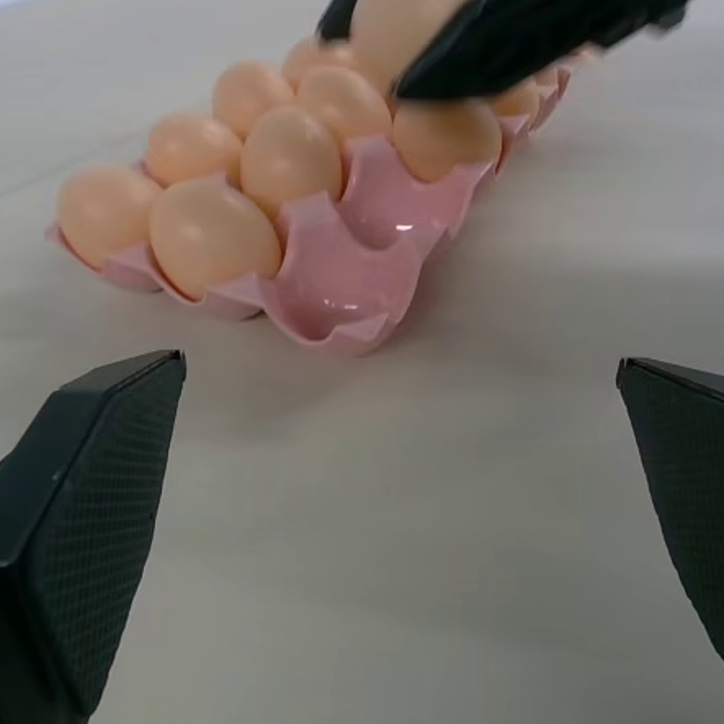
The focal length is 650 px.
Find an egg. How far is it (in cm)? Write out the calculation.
Position in the image: (214, 237)
Edge pixels: (152, 252), (267, 218)
Apparent size = √((267 - 152)² + (252 - 218)²) = 120 px
True size ≈ 3.8 cm
Distance from the camera = focal length · true size / apparent size = 650 · 3.8 / 120 = 20.6 cm
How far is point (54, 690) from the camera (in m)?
0.06
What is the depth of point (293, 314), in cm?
19.8
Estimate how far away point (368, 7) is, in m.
0.21
